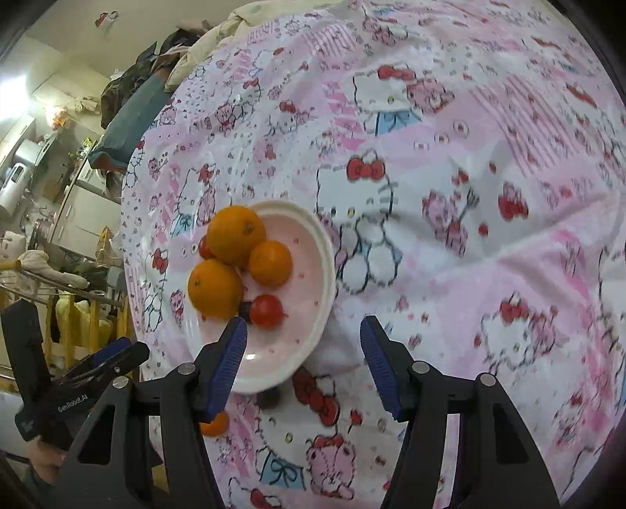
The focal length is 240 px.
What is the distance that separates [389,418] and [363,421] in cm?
2.1

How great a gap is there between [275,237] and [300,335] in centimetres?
10.7

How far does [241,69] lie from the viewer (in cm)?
38.8

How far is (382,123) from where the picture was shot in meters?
0.21

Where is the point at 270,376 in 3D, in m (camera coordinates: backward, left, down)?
(-0.183, 0.027, 0.096)

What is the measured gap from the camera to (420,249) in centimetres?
16.9

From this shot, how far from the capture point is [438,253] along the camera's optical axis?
16.3 cm

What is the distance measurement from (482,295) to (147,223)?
20.16 inches

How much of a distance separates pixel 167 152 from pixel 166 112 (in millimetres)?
122

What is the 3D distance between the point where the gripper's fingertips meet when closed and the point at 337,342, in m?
0.07

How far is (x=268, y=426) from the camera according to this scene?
7.54 inches

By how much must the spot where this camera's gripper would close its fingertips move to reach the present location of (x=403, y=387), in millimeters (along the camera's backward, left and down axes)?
(61, -32, 6)

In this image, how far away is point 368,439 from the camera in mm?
140

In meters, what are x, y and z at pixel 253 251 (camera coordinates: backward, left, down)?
(-0.229, 0.048, -0.009)

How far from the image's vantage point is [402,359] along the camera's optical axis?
0.264ft

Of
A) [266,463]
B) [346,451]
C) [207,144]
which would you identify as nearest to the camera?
[346,451]

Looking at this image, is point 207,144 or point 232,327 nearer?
point 232,327

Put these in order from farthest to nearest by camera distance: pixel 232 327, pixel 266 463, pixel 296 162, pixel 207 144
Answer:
pixel 207 144
pixel 296 162
pixel 266 463
pixel 232 327

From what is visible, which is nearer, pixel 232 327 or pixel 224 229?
pixel 232 327

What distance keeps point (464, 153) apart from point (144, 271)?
1.555 feet

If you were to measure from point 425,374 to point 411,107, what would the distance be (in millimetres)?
248

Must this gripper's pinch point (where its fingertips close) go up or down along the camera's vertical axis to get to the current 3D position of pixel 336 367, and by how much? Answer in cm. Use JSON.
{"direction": "down", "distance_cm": 4.8}

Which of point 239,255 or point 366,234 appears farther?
point 239,255

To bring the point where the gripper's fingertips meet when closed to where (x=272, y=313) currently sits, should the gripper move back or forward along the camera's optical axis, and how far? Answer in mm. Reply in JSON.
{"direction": "forward", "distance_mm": 79}

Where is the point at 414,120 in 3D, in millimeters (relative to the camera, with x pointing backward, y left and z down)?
(-192, -111, -139)

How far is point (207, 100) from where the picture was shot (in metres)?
0.45

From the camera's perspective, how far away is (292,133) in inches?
11.22
